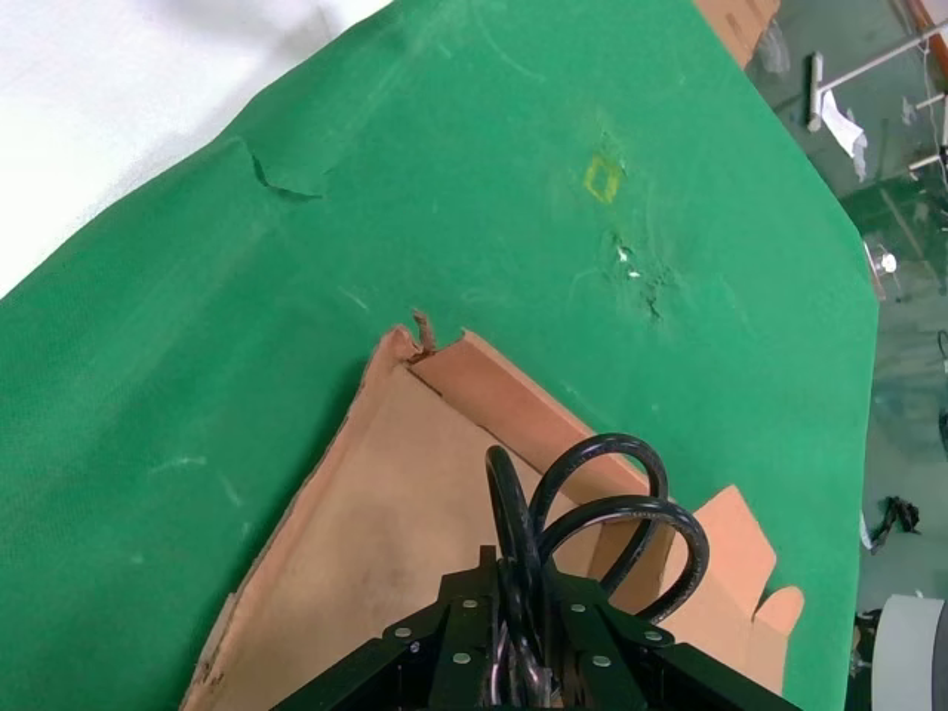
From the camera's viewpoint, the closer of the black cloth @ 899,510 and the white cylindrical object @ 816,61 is the black cloth.
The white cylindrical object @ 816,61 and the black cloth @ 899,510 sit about 90 inches from each other.
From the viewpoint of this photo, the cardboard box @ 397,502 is 12 inches away.
